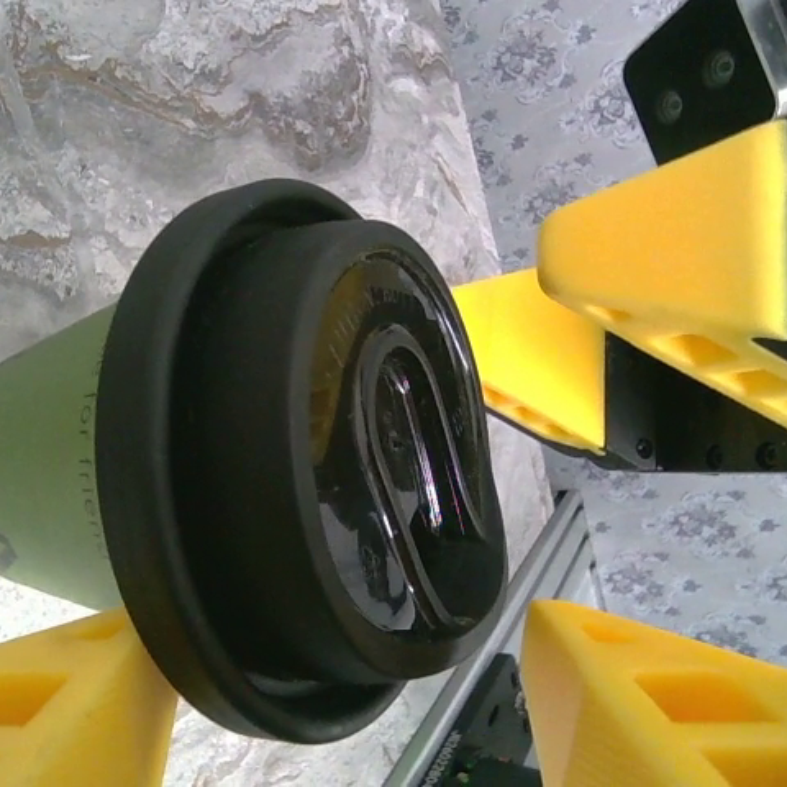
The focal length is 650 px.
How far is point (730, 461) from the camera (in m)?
0.164
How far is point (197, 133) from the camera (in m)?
0.253
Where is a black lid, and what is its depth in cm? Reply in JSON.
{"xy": [295, 487], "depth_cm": 7.7}
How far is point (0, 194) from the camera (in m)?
0.187
